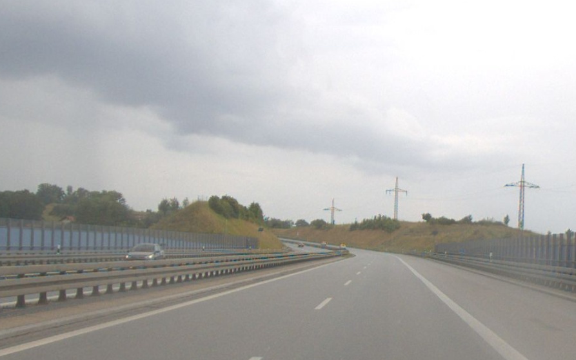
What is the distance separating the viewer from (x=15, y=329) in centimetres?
1778

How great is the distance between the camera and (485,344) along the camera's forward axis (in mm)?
16568

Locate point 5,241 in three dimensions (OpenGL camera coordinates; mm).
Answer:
(-16190, -3449, -62547)

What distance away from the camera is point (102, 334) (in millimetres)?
18480

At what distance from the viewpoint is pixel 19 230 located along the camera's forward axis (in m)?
65.0

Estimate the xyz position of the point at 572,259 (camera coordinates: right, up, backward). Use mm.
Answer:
(12394, -3273, -44333)

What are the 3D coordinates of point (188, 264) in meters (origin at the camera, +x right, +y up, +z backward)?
(-3.60, -2.94, -38.62)

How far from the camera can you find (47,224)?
7028 centimetres

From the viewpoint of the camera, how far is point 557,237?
4837cm

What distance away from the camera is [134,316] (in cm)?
2306

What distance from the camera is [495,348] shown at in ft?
52.1

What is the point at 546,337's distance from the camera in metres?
18.1
